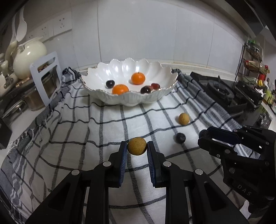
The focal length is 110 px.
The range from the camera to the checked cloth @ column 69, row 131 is 21.0 cm.
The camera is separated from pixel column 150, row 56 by 41.9 cm.
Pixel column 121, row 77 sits 37.7 cm from the camera.
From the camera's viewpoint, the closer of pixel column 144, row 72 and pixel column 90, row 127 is pixel column 90, row 127.
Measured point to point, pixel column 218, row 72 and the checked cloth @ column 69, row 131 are 84.2 cm apart.
